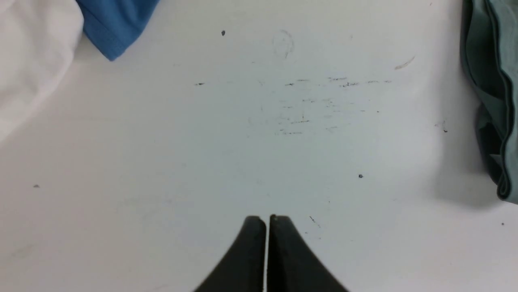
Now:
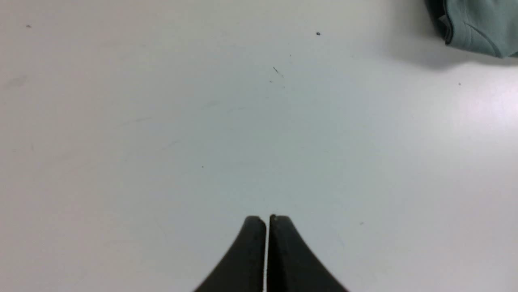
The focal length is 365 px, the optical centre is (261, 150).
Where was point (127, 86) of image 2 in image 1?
[148, 249]
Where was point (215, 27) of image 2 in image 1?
[248, 177]
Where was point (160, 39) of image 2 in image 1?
[187, 194]
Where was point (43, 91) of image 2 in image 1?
[55, 259]
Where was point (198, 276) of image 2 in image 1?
out of view
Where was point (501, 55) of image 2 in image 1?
out of view
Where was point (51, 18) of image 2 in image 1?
[66, 176]
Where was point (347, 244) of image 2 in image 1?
out of view
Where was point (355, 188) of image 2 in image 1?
out of view
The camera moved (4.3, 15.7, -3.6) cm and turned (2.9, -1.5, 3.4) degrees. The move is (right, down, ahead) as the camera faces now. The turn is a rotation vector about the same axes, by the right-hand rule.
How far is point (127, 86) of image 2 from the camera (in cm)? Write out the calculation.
Match in image 1: (148, 249)
Lens distortion: small
Corrected for the turn = (148, 249) rotated by (-2.9, 1.5, -3.4) degrees = (163, 275)
Shift in y = 275 − 86 = 189 px
Pixels from centre = 275 − 150 = 125 px
Depth = (focal length × move down − pixels from centre × move ahead) ÷ shift = (365 × 15.7 − 125 × (-3.6)) ÷ 189 = (5730.5 − (-450)) ÷ 189 = 6180.5 ÷ 189 = 32.7 cm
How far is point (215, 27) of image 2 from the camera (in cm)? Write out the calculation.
Match in image 1: (248, 177)
Lens distortion: small
Corrected for the turn = (248, 177) rotated by (-2.9, 1.5, -3.4) degrees = (260, 196)
Shift in y = 196 − 27 = 169 px
Pixels from centre = 196 − 150 = 46 px
Depth = (focal length × move down − pixels from centre × move ahead) ÷ shift = (365 × 15.7 − 46 × (-3.6)) ÷ 169 = (5730.5 − (-165.6)) ÷ 169 = 5896.1 ÷ 169 = 34.9 cm
